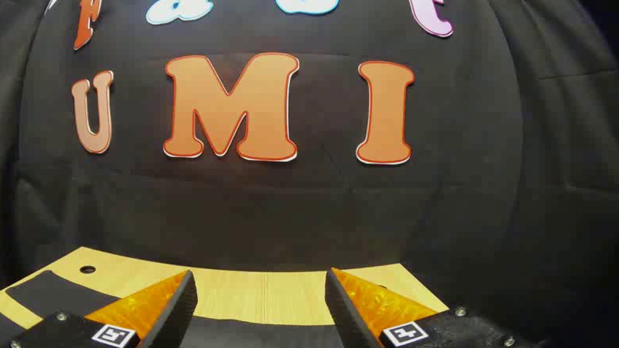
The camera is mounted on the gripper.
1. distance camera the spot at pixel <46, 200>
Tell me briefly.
That's 0.490 m.
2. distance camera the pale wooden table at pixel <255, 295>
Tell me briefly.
That's 0.596 m.
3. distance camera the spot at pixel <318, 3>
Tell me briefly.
That's 0.589 m.
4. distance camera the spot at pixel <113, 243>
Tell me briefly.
That's 0.650 m.
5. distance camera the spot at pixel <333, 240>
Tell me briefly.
That's 0.798 m.
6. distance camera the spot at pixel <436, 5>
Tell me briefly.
That's 0.631 m.
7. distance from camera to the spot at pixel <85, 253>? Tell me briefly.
The spot at pixel <85, 253> sits about 0.606 m away.
